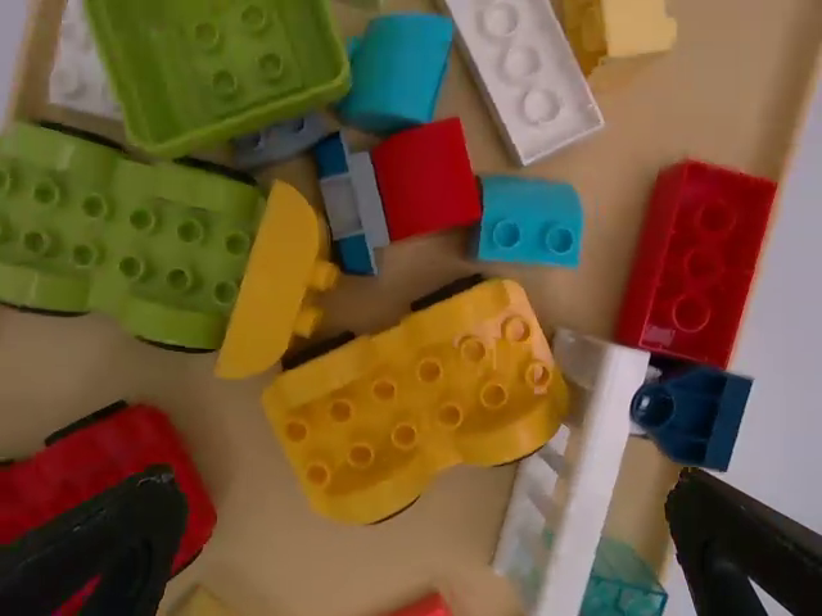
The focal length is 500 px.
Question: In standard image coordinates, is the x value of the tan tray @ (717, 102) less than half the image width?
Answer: no

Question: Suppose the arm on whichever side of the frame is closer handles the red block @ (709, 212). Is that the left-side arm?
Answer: no

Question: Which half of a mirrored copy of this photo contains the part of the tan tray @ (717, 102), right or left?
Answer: left

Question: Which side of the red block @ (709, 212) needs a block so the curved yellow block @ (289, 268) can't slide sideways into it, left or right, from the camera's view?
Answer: left

